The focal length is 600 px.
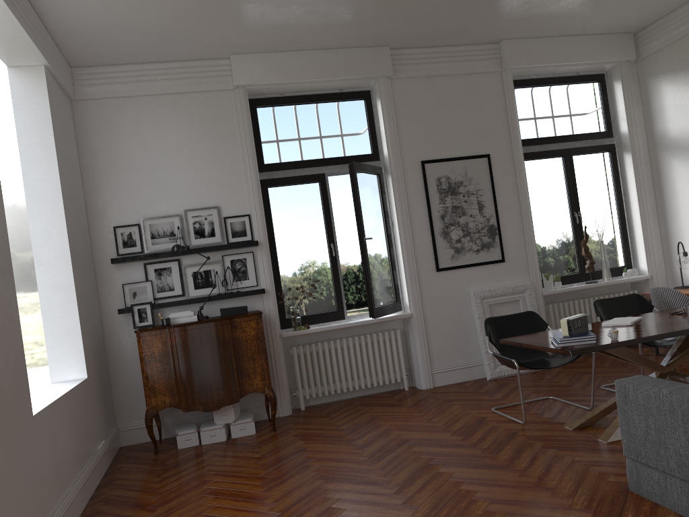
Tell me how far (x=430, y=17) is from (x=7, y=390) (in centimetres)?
522

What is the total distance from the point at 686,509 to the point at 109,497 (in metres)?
3.96

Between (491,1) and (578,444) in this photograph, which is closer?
(578,444)

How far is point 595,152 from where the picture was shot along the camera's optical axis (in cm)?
786

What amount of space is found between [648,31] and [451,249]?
3728 millimetres

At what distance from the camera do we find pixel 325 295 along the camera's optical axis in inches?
277

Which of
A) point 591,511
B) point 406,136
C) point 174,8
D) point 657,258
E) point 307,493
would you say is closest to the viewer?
point 591,511

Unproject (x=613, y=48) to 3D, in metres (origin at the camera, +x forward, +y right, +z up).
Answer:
(7.51, 3.38, 2.81)

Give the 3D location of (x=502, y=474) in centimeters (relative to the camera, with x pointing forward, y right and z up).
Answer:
(398, 106, -135)

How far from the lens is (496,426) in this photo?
5.09 meters

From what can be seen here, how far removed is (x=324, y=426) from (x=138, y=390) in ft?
6.65

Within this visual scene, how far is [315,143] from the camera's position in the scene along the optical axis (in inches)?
279

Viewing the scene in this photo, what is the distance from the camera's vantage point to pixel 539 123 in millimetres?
7728

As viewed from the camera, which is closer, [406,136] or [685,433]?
[685,433]

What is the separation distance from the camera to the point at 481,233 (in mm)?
7178

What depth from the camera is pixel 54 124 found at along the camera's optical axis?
5319mm

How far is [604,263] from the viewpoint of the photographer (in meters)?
7.62

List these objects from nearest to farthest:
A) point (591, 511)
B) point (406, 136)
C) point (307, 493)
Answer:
point (591, 511), point (307, 493), point (406, 136)

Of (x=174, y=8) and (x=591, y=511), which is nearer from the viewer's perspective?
(x=591, y=511)

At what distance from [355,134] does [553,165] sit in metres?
2.66

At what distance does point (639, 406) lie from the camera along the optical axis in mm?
3283

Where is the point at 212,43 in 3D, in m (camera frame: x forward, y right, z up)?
(6.12, -1.36, 2.34)

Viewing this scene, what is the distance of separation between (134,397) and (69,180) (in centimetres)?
231
